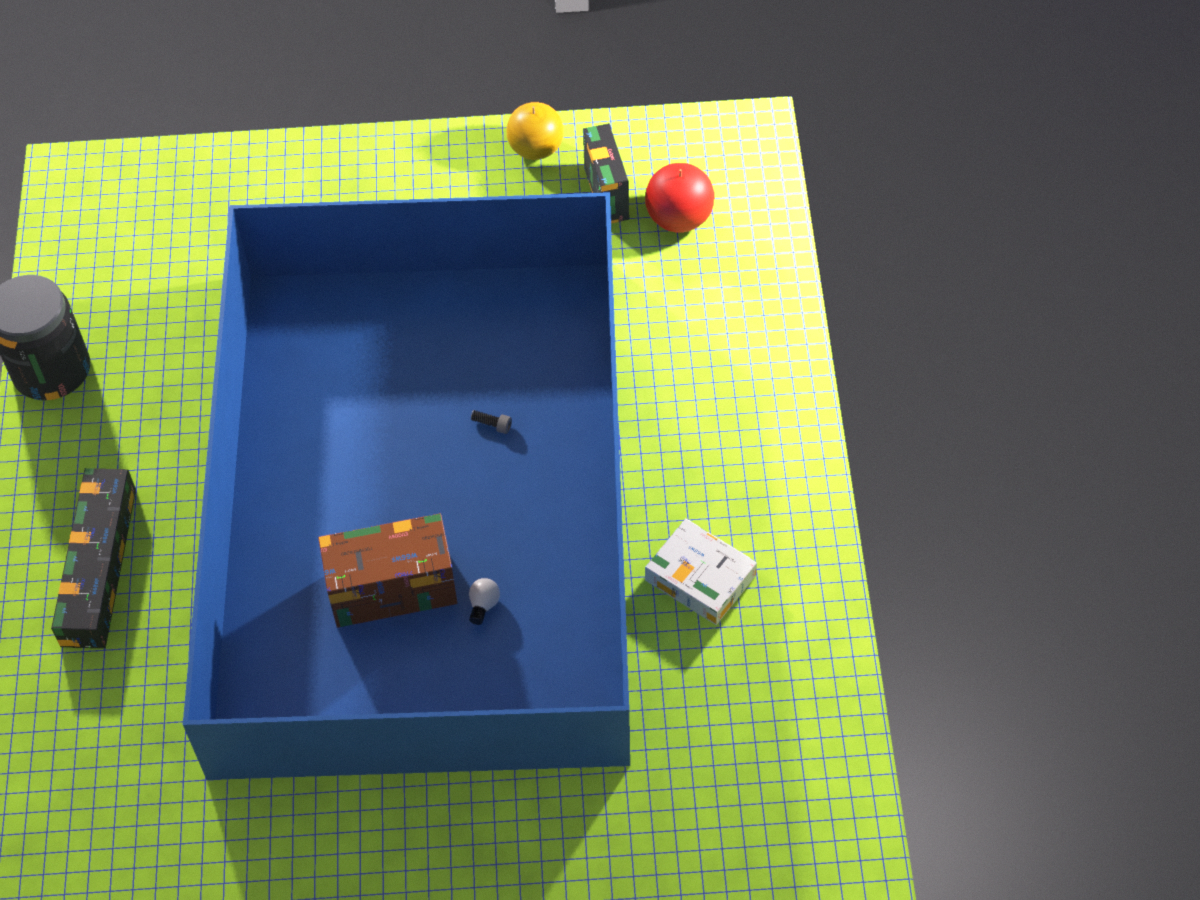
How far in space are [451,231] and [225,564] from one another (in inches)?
17.19

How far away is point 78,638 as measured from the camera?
203.0 cm

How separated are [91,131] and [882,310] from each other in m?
1.403

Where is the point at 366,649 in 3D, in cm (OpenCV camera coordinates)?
(-22.8, 19.5, 203.7)

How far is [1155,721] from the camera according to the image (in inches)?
117.38

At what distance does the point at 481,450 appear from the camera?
2.161 m

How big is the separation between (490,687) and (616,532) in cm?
21.1

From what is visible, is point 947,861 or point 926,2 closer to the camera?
point 947,861

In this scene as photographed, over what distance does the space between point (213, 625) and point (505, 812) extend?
33.5 centimetres

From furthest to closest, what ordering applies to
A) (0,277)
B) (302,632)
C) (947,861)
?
(0,277)
(947,861)
(302,632)

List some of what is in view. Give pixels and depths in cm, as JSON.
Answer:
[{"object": "box", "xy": [94, 559], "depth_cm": 205.5}]

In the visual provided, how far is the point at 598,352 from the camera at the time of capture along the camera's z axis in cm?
222.5

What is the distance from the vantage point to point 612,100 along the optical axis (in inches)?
143.55

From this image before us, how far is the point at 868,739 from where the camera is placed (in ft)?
6.489

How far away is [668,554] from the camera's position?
81.12 inches

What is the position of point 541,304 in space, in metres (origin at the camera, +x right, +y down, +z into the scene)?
(-0.063, -0.158, 2.262)

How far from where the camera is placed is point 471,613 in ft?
6.684

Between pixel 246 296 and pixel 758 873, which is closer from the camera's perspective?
pixel 758 873
